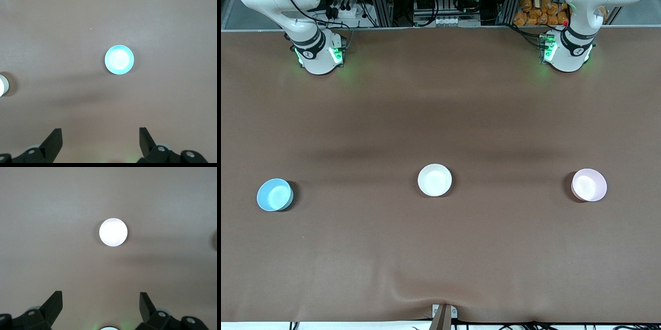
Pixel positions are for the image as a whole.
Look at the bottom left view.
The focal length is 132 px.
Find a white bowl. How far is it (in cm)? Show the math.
Position in the image: (113, 232)
Endpoints: (99, 232), (127, 232)
Size in pixels = 127 - 99 = 28 px
Actual size: about 12.5 cm
Distance from the camera = focal length * actual size / size in pixels = 132 * 12.5 / 28 = 58.9 cm
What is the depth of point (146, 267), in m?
0.63
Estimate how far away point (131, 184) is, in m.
0.56
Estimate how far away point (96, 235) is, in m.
0.60
